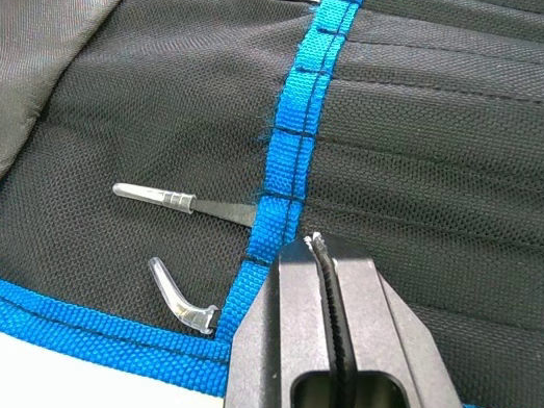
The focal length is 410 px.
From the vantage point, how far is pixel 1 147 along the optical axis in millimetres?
129

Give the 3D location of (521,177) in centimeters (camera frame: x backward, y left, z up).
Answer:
(-10.4, -6.4, 0.7)

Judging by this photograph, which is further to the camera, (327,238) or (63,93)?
(63,93)

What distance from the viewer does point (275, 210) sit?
11.0 cm

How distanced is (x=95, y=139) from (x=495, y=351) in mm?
121

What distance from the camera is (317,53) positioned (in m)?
0.128

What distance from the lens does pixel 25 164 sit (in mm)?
128

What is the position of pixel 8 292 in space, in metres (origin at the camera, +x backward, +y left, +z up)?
(-0.108, 0.070, -0.024)

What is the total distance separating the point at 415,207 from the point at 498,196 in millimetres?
21

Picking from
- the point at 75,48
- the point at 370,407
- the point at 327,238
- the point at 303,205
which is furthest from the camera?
the point at 75,48

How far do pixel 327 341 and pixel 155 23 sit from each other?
132 millimetres

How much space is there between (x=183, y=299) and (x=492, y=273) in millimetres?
77

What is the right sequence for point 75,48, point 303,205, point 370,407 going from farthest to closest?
point 75,48 → point 303,205 → point 370,407

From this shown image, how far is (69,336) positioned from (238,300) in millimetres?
43

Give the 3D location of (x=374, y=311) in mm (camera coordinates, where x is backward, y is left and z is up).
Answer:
(-66, -17, -18)

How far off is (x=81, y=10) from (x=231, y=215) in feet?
0.331

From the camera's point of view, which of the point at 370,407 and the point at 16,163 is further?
the point at 16,163

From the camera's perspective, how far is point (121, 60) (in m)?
0.137

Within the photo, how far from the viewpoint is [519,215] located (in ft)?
0.332

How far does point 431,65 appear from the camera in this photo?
12.1 cm

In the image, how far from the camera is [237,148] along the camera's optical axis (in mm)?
116

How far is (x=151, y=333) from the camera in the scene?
3.89 inches
